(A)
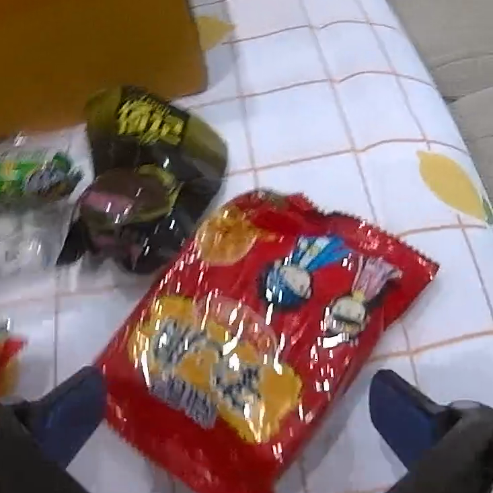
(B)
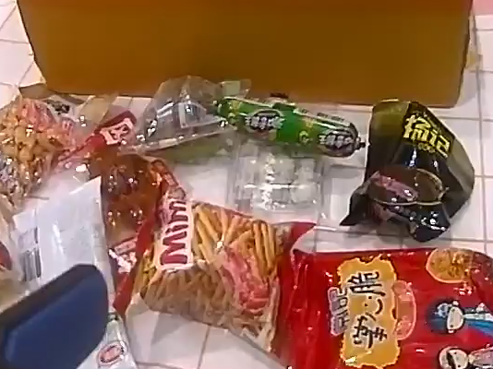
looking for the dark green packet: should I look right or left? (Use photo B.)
Right.
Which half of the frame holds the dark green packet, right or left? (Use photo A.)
Left.
